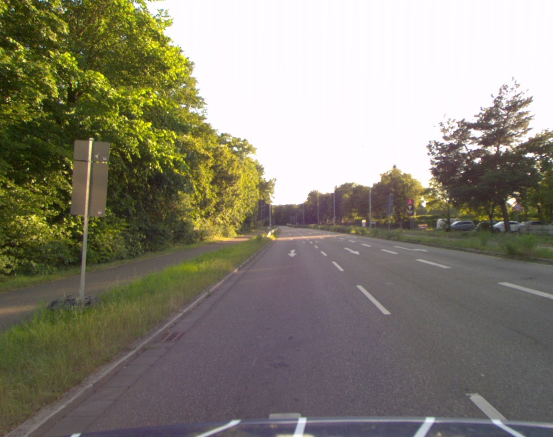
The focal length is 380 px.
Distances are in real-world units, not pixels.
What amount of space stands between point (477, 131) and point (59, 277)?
41.0 meters

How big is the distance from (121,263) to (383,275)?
10.5 metres

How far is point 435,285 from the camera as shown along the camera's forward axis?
366 inches

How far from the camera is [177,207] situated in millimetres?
24728

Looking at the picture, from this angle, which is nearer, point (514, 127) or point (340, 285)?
point (340, 285)

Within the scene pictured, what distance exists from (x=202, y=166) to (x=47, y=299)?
75.5ft

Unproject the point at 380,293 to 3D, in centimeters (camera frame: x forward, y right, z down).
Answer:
(860, 248, 176)

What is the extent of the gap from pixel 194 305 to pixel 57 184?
6.47 meters

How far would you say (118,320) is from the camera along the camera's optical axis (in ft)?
18.8

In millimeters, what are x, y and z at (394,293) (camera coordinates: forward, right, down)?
(8462, 2750, 1744)

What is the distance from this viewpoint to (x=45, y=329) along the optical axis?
18.0ft

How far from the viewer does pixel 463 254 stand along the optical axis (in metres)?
16.6

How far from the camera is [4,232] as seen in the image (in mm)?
10834

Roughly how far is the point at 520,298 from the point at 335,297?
3.80 meters

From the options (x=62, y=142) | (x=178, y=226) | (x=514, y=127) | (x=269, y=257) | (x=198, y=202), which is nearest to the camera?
(x=62, y=142)

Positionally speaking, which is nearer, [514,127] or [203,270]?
[203,270]

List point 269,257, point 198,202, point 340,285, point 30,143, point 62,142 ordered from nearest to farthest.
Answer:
point 340,285 < point 30,143 < point 62,142 < point 269,257 < point 198,202

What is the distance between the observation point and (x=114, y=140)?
473 inches

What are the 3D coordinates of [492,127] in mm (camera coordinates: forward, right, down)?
(35296, 21092, -8715)

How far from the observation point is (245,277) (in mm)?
12230

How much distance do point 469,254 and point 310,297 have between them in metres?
11.1

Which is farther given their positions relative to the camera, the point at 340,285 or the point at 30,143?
the point at 30,143

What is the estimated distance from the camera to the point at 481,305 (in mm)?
6978
